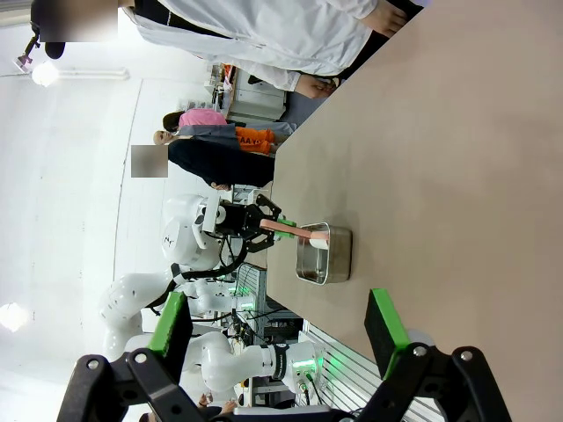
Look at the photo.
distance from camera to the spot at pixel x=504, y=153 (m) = 0.298
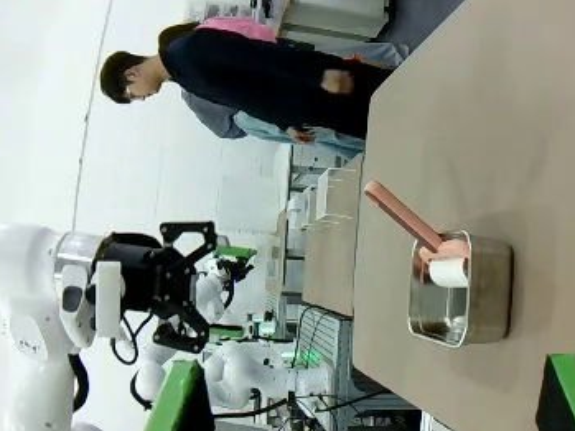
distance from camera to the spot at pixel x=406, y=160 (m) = 1.005
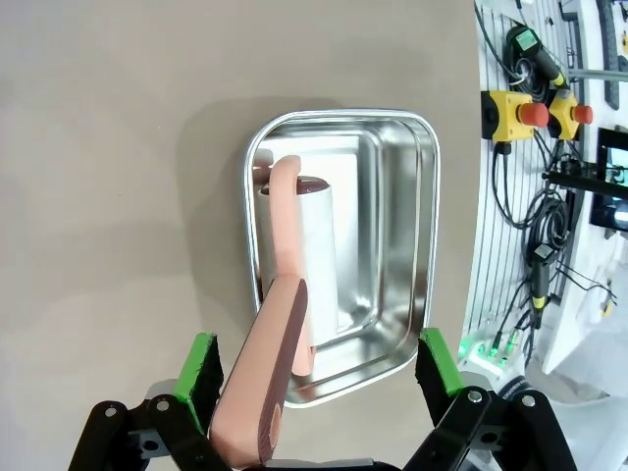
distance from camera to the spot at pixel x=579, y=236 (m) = 0.705
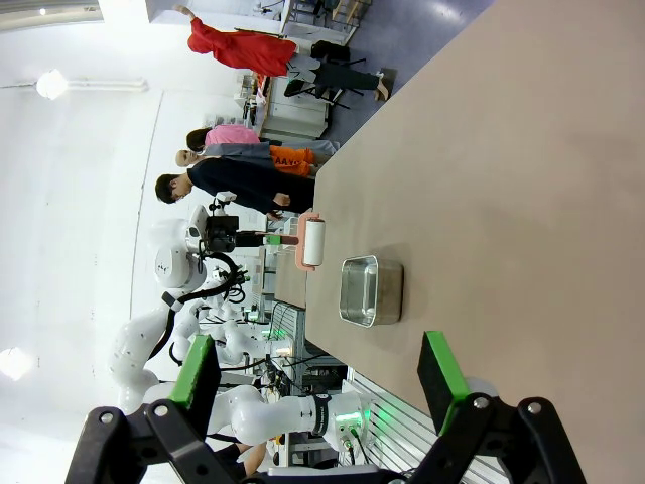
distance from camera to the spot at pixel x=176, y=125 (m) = 4.912
